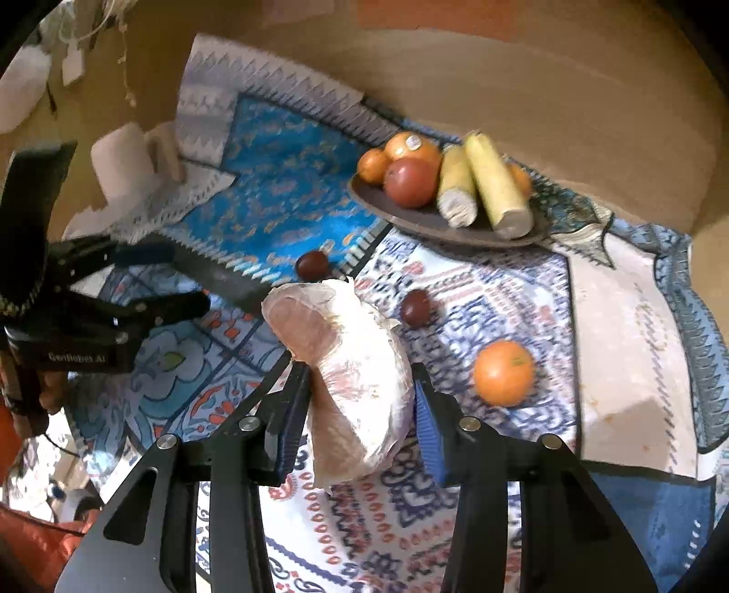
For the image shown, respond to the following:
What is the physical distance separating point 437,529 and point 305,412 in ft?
0.249

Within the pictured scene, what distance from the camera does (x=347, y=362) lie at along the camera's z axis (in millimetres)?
113

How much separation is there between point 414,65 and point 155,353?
0.405 m

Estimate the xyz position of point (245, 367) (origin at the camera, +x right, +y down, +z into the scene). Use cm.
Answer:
(-6.3, 3.7, 14.8)

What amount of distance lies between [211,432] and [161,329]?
0.284ft

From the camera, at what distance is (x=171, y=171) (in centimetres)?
30.3

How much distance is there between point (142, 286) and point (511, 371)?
0.263 meters

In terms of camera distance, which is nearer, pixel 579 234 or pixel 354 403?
pixel 354 403

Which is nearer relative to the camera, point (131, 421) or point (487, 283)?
point (131, 421)

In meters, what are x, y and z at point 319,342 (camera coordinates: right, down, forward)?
(-0.016, 0.017, 0.122)

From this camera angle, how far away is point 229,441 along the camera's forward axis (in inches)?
2.60

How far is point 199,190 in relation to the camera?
1.066 ft

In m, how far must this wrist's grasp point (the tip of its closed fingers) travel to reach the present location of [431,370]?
0.043

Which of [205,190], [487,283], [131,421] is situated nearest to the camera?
[131,421]

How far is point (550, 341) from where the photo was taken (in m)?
0.154

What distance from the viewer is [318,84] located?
25.0cm

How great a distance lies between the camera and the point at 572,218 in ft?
0.861

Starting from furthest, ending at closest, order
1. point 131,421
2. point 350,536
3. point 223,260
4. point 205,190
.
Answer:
1. point 205,190
2. point 223,260
3. point 131,421
4. point 350,536

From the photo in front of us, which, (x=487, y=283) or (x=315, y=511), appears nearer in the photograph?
(x=315, y=511)

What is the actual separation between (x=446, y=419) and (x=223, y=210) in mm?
298

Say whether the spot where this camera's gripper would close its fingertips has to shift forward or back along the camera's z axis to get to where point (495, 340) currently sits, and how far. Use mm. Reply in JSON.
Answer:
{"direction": "forward", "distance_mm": 27}

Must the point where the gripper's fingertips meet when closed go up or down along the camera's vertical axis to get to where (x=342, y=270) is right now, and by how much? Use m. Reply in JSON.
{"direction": "up", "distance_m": 0.060}

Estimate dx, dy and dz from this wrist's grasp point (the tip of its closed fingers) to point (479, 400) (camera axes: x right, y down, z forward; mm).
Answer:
(62, 14, 1)

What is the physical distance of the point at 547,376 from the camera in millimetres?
137

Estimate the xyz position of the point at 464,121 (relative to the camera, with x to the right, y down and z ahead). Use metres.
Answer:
(0.137, -0.229, 0.284)

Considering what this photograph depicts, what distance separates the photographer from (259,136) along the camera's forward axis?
293 mm

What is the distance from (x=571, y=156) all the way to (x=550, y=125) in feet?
0.151
